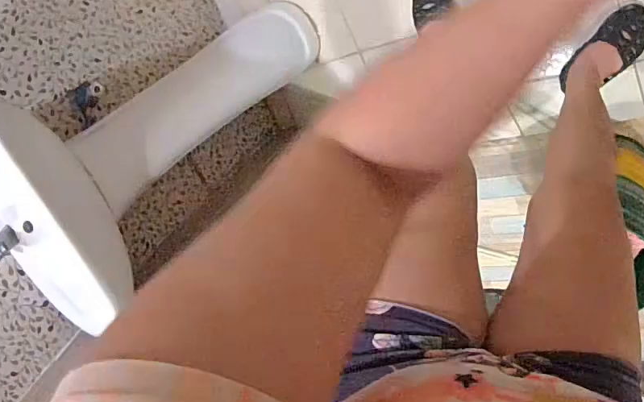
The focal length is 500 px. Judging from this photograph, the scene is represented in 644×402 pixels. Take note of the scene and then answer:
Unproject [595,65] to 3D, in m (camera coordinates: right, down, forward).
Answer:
(0.505, -0.246, 0.796)

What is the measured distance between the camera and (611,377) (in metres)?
0.41

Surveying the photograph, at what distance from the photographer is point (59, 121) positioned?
99.1 centimetres

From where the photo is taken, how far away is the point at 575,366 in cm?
42.5

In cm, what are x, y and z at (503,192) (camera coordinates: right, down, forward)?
(48.5, -1.8, 127.2)

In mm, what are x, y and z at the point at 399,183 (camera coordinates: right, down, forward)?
(41, -9, 262)

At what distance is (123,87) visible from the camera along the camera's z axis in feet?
3.67

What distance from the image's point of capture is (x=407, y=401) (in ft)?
0.74

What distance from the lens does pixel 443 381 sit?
0.24 metres

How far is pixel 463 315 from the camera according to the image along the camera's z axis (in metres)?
0.51

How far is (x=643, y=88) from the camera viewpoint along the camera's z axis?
2.747 feet

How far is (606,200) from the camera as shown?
529 mm
